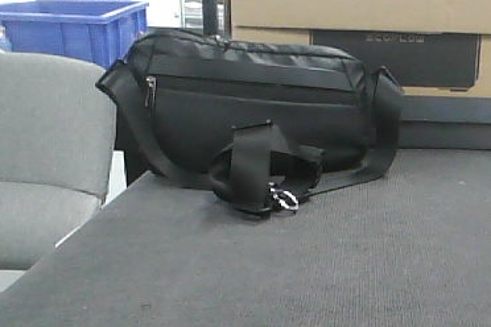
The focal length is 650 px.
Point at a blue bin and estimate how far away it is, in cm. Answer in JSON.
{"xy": [61, 28], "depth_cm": 137.6}
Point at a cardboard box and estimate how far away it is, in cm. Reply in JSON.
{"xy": [393, 8], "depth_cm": 88.1}
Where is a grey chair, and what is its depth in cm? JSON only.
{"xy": [9, 152], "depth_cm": 115.1}
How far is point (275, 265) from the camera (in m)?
0.55
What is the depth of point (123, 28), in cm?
151.0
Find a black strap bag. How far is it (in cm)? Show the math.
Pixel: (255, 107)
Endpoints: (117, 110), (396, 144)
Size in the image = √((396 − 117)² + (144 − 110)²) = 281 px
Actual size ≈ 32.7 cm
Depth = focal length × actual size ÷ size in the image = 650 × 32.7 ÷ 281 = 75.6 cm
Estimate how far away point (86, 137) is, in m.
1.13
